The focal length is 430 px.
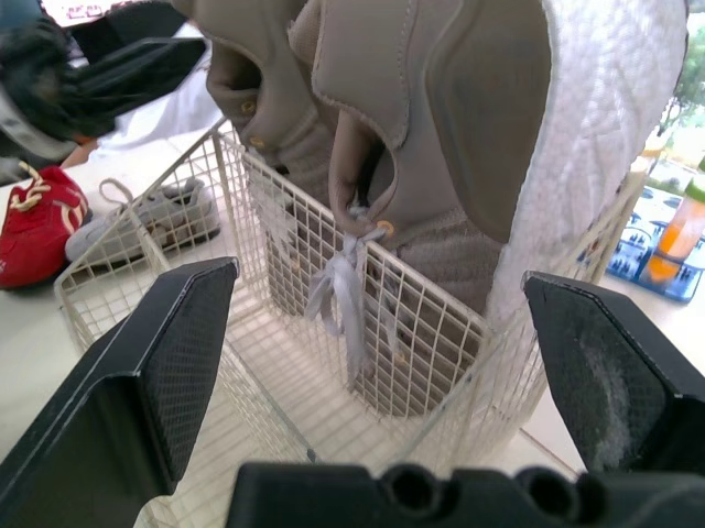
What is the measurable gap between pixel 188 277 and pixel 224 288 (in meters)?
0.01

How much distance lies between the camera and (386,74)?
131 millimetres

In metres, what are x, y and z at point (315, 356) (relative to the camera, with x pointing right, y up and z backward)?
(-0.030, -0.082, -0.363)

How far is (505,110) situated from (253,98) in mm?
144

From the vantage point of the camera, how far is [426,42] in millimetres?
125

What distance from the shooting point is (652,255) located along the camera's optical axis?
40.4cm

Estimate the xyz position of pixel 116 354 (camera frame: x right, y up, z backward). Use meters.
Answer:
(-0.034, -0.014, -0.061)

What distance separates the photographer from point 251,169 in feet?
0.90

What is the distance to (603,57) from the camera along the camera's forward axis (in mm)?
121

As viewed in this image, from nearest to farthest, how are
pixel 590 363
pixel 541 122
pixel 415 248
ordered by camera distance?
pixel 590 363, pixel 541 122, pixel 415 248

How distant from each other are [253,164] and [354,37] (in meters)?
0.15

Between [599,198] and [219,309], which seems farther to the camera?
[599,198]

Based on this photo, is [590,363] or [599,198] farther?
[599,198]

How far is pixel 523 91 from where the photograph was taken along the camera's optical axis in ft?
0.39

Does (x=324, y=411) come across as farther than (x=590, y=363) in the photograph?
Yes

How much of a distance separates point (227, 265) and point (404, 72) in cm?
8.0

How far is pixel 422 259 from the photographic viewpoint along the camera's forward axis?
0.18 m

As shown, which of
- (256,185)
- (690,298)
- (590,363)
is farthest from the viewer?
(690,298)

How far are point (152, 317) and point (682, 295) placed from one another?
475mm

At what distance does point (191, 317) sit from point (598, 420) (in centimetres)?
7.2

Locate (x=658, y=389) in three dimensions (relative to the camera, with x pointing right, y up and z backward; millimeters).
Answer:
(44, -19, -60)

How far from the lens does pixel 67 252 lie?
18.28 inches

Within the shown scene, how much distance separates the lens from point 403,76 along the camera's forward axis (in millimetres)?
130
